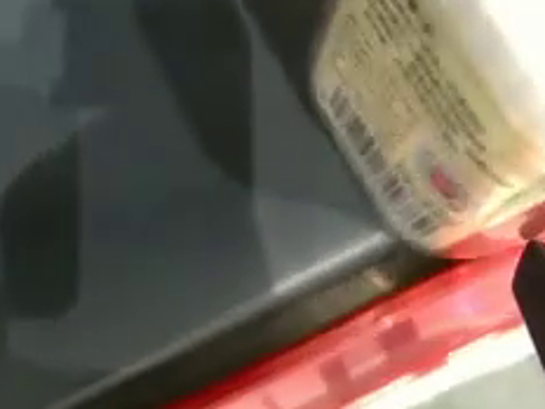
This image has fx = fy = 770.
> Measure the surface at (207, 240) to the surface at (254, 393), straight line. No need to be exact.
Somewhere around 0.03m.
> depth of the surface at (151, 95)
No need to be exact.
Roughly 0.15m from the viewpoint.
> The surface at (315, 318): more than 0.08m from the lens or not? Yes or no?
yes
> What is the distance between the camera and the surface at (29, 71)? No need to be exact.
That's 0.15m.
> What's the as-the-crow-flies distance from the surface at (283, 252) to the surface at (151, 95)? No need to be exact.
approx 0.04m
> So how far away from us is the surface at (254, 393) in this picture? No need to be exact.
The camera is 0.15m from the surface at (254, 393).
